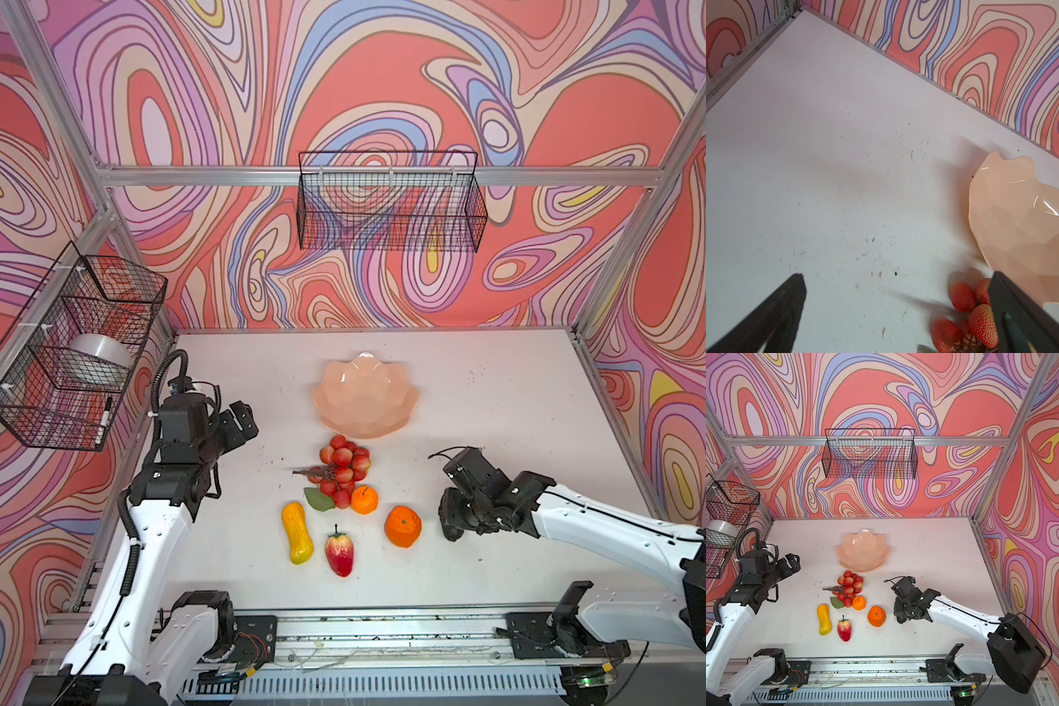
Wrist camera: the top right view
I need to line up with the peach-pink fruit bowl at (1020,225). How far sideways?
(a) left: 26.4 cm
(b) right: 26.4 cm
(b) right: 26.4 cm

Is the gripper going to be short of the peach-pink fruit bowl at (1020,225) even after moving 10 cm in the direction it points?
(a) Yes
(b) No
(a) Yes

